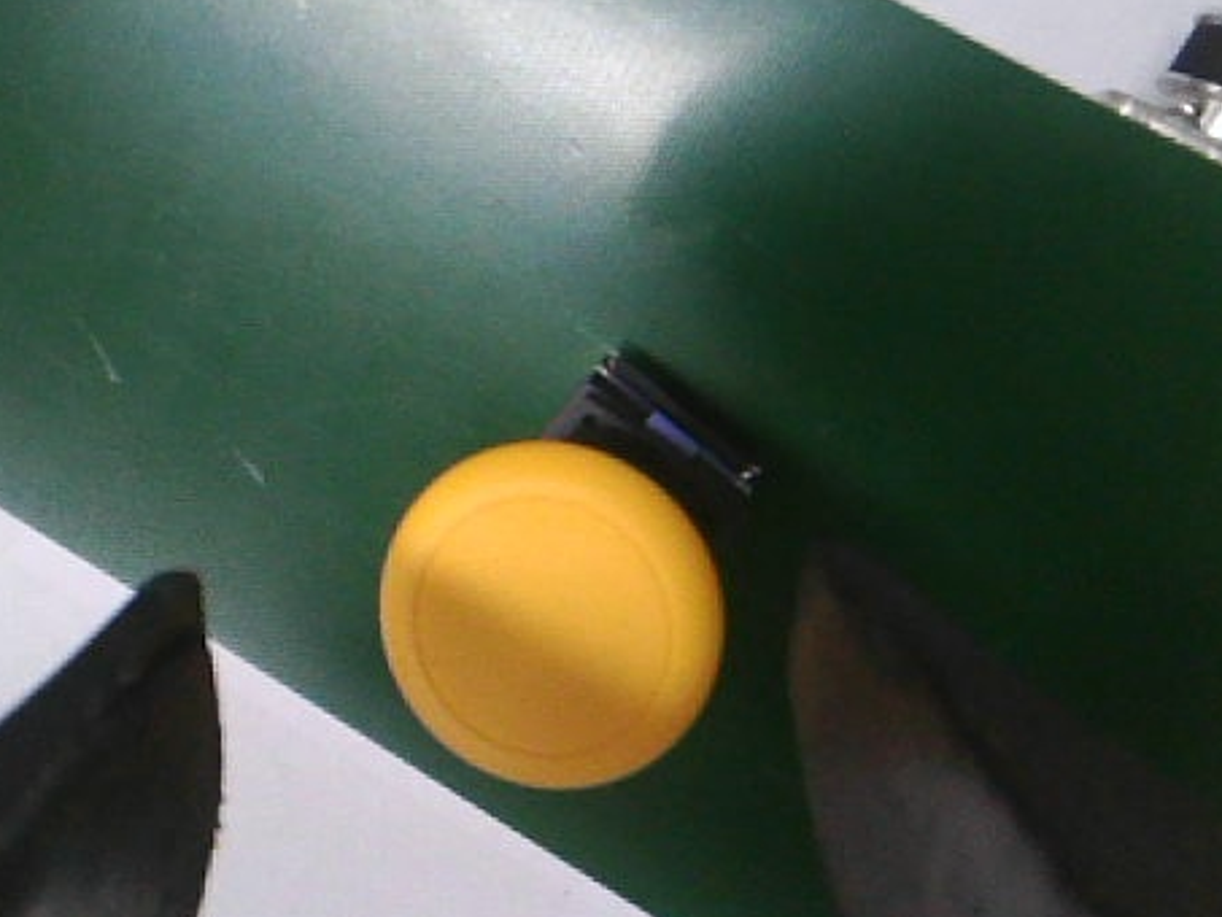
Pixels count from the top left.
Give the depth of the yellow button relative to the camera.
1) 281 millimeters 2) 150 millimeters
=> 2)
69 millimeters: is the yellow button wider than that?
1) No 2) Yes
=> 1)
